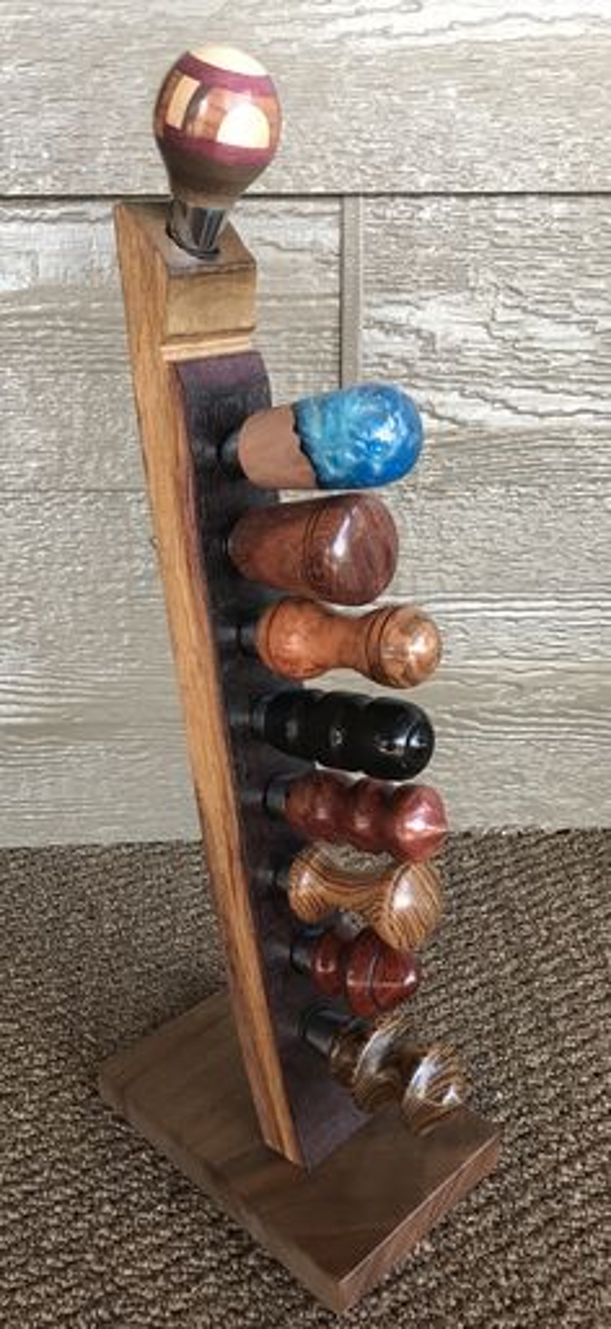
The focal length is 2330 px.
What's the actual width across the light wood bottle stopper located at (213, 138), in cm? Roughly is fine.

4cm

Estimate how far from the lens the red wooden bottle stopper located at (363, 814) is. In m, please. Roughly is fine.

0.82m

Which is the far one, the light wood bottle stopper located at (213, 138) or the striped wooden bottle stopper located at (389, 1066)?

the striped wooden bottle stopper

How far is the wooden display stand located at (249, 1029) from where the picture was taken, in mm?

895mm

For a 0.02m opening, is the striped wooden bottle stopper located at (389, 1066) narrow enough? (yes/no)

no

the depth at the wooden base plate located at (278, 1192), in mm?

896mm

